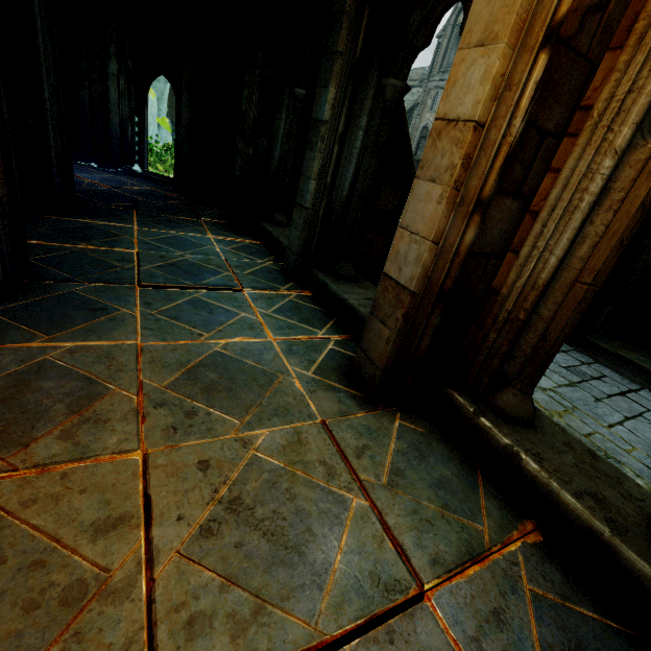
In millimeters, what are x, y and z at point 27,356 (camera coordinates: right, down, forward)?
(-1949, 203, 2197)

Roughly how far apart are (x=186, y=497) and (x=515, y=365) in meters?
2.20

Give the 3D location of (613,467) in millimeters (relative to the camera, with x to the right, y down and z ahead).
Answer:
(1874, 926, 2149)

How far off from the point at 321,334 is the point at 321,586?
2.30m

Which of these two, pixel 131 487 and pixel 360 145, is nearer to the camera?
pixel 131 487

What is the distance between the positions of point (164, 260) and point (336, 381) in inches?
111

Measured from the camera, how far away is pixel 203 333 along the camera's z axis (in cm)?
299

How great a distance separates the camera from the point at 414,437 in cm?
238

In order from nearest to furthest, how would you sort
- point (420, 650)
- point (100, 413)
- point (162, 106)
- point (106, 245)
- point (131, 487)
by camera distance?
1. point (420, 650)
2. point (131, 487)
3. point (100, 413)
4. point (106, 245)
5. point (162, 106)

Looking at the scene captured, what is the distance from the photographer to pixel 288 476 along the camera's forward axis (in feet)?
6.08

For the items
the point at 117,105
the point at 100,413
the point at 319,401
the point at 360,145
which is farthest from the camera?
the point at 117,105

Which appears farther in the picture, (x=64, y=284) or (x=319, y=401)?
(x=64, y=284)

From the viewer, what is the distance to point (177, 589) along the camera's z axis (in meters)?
1.29

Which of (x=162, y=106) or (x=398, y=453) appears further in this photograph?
(x=162, y=106)

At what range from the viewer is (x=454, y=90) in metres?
1.94

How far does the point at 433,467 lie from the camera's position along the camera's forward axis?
2167 millimetres

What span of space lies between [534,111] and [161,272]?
3675 mm

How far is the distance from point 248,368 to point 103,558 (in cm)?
148

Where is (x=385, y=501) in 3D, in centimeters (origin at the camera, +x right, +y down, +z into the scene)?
(34, 99, 186)

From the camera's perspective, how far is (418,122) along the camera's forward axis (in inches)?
1560

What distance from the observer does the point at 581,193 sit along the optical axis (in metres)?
1.89

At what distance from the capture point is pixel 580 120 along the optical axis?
1.88m

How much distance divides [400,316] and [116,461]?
1.88 meters
